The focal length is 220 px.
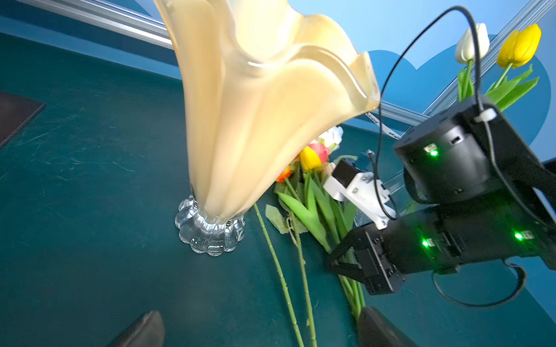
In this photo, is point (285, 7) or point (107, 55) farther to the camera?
point (107, 55)

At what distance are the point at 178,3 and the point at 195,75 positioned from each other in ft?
0.105

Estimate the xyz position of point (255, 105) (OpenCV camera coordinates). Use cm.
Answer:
(-1.2, -3.3, 11.5)

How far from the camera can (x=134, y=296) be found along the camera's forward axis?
0.192 meters

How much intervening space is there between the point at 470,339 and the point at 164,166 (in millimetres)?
516

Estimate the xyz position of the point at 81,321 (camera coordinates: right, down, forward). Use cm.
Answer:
(-16.7, 11.7, 16.6)

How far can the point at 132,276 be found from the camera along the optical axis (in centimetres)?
20.1

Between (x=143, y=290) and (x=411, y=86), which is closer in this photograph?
(x=143, y=290)

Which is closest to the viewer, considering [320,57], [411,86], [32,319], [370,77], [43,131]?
[320,57]

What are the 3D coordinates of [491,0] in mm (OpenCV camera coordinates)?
(484, -369, 562)

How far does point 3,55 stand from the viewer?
291 mm

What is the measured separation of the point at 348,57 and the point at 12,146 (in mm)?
357

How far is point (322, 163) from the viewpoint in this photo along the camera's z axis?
1.247 feet

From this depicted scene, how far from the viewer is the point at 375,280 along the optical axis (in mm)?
224

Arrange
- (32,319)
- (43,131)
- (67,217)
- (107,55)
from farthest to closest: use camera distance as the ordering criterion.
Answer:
(107,55) > (43,131) > (67,217) > (32,319)

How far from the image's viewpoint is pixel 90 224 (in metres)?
0.212

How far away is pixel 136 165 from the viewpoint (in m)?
0.276

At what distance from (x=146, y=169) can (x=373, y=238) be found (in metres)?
0.287

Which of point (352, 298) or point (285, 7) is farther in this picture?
point (352, 298)

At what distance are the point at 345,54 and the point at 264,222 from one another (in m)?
0.216

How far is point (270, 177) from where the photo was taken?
0.579 ft

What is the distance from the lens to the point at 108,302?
0.595 feet

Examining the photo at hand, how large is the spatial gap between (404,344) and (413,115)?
791 mm
